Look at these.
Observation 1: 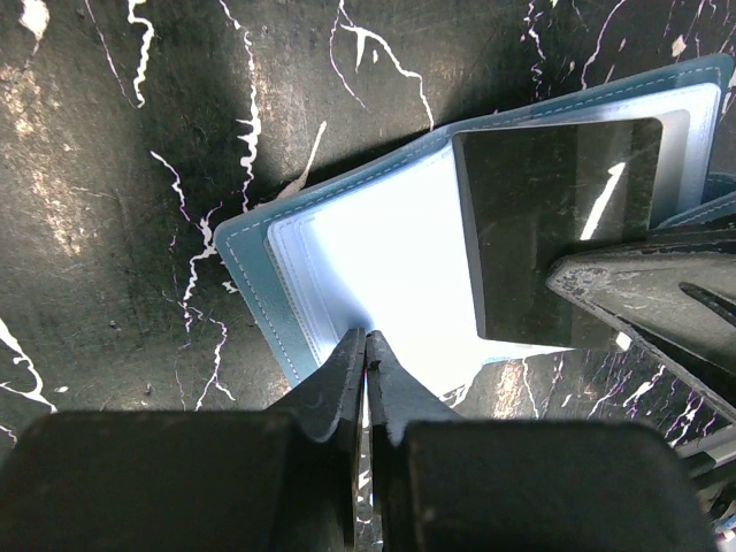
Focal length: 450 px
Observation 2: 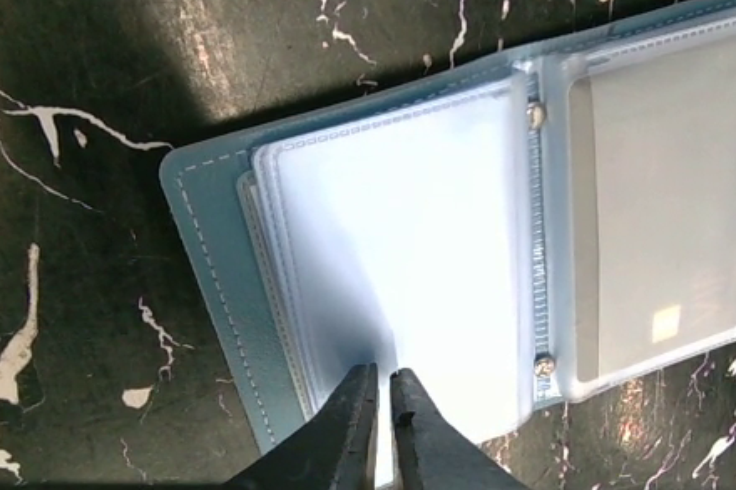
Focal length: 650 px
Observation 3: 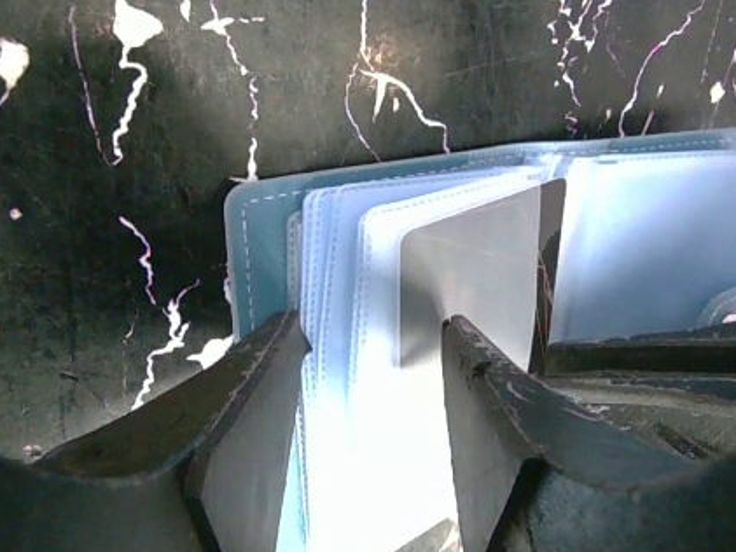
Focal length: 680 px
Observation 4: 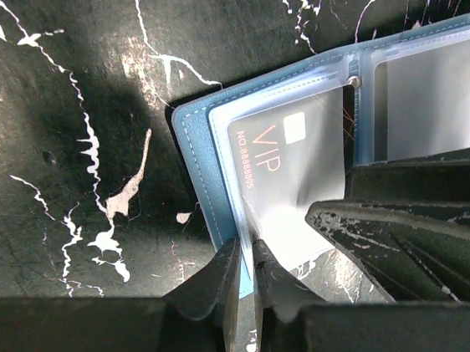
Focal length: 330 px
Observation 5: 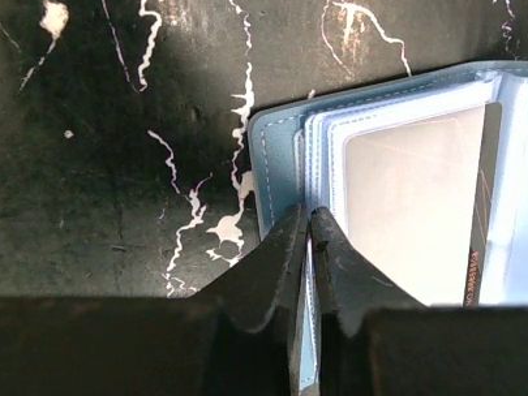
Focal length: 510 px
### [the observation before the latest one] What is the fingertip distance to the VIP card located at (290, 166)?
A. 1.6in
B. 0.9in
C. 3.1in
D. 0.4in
A

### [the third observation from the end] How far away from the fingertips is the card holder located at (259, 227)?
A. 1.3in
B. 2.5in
A

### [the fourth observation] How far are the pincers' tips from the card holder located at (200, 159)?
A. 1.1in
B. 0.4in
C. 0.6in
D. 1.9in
D

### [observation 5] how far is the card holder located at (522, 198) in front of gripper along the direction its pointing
0.7in.

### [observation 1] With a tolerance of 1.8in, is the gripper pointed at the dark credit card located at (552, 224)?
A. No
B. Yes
A

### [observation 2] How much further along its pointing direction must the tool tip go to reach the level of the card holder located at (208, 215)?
0.4in.

